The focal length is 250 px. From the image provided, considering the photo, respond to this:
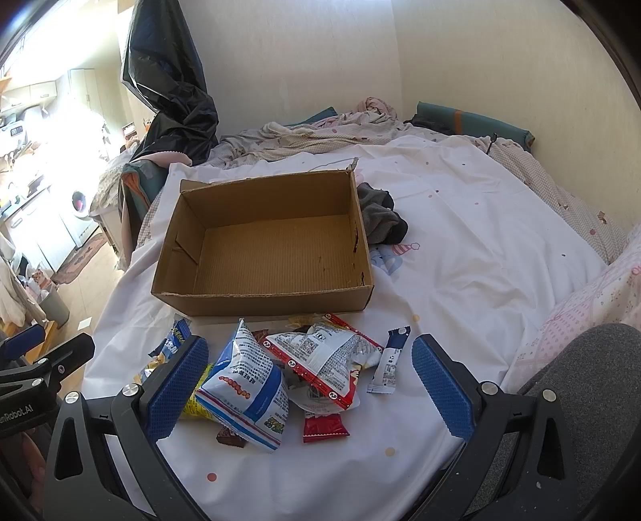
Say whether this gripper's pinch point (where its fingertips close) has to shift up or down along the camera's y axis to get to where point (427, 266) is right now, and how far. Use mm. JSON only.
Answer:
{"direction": "up", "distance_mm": 36}

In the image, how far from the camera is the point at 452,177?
620 millimetres

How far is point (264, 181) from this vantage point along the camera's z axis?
1.155 feet

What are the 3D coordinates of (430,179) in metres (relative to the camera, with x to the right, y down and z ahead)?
(0.349, -0.254, 0.628)

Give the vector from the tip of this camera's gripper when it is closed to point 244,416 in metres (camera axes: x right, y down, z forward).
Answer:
(-0.055, 0.086, 0.041)

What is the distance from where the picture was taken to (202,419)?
0.728ft

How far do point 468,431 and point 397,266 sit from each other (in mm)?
351

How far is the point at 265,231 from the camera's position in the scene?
42.5cm

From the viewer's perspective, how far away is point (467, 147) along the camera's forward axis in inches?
25.66

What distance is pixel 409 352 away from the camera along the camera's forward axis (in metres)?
0.27

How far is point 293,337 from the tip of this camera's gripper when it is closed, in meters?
0.11

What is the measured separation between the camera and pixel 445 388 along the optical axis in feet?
0.24

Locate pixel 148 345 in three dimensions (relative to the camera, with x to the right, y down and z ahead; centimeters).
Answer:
(-25.1, 12.1, 30.7)

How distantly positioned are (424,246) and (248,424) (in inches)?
15.09

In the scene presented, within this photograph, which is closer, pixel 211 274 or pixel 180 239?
pixel 180 239

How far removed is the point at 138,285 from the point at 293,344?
393 millimetres

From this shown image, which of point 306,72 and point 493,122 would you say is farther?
point 306,72

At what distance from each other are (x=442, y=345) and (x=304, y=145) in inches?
37.64

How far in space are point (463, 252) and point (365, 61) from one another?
5.885 feet

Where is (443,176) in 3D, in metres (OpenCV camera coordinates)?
(0.401, -0.270, 0.631)

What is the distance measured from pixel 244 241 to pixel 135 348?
0.863ft

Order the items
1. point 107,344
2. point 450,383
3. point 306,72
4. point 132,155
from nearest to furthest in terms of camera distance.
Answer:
1. point 450,383
2. point 107,344
3. point 132,155
4. point 306,72

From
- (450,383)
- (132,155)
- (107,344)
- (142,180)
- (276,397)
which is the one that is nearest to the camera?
(450,383)

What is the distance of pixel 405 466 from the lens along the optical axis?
16.2 centimetres

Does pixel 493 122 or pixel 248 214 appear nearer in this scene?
pixel 248 214

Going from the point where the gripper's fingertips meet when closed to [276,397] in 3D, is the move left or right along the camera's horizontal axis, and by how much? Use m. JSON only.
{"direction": "left", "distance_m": 0.031}

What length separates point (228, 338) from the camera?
31.6 cm
